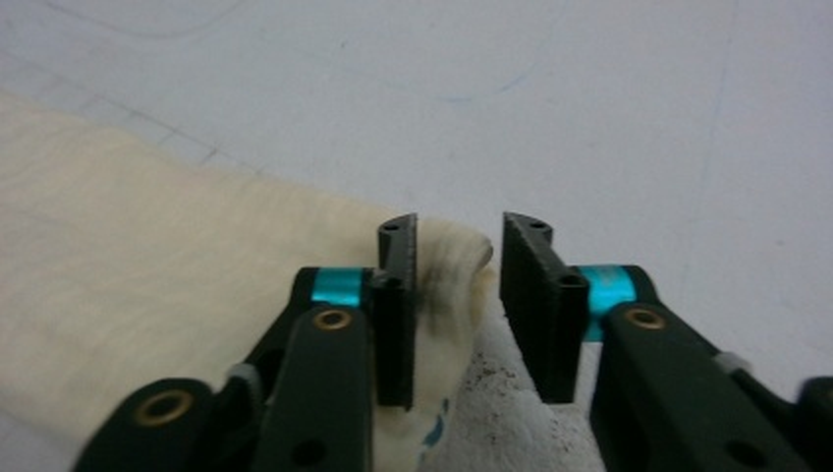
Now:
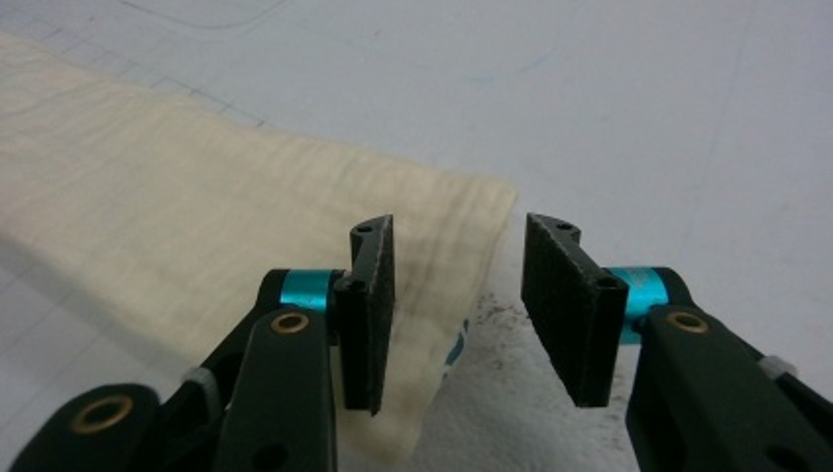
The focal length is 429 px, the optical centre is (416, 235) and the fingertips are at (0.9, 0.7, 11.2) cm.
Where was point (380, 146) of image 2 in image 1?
[351, 178]
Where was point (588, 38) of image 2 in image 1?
[570, 51]
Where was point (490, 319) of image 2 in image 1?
[479, 384]
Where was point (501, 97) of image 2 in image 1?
[482, 120]
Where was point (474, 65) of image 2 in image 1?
[451, 83]
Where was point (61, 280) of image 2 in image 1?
out of view
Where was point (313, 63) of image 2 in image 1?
[272, 80]
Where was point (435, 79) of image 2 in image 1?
[409, 99]
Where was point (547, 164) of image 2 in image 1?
[533, 197]
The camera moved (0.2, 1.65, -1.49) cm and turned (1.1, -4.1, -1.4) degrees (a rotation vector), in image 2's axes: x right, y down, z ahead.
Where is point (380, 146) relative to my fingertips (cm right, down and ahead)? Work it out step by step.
Same point in image 1: (351, 178)
Lens distortion: small
Without the rotation = (351, 178) rotated by (-1.1, 4.1, 1.4) degrees = (384, 186)
Shift in y = 186 − 146 = 40 px
Pixels from centre = 186 − 235 = -49 px
Depth = (focal length × move down − pixels from centre × move ahead) / shift = (429 × 1.65 − (-49) × (-1.49)) / 40 = (707.85 − 73.01) / 40 = 634.84 / 40 = 15.9 cm
Right of the camera = (x − centre x) × depth / focal length = (380 − 416) × 15.9 / 429 = -1.3 cm
Down from the camera = (y − centre y) × depth / focal length = (146 − 235) × 15.9 / 429 = -3.3 cm
From the fingertips = (right, down, depth) − fingertips = (-1.3, -3.3, 15.9) − (0.9, 0.7, 11.2) = (-2.2, -4.0, 4.7) cm
Between the fingers? no
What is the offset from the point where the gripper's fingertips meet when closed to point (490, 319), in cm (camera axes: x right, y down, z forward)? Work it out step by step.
Same point in image 1: (479, 384)
Lens distortion: small
Without the rotation = (479, 384) rotated by (-1.1, 4.1, 1.4) degrees = (507, 397)
Shift in y = 397 − 319 = 78 px
Pixels from centre = 397 − 235 = 162 px
Depth = (focal length × move down − pixels from centre × move ahead) / shift = (429 × 1.65 − 162 × (-1.49)) / 78 = (707.85 − (-241.38)) / 78 = 949.23 / 78 = 12.2 cm
Right of the camera = (x − centre x) × depth / focal length = (490 − 416) × 12.2 / 429 = 2.1 cm
Down from the camera = (y − centre y) × depth / focal length = (319 − 235) × 12.2 / 429 = 2.4 cm
From the fingertips = (right, down, depth) − fingertips = (2.1, 2.4, 12.2) − (0.9, 0.7, 11.2) = (1.2, 1.7, 1.0) cm
Between the fingers? no
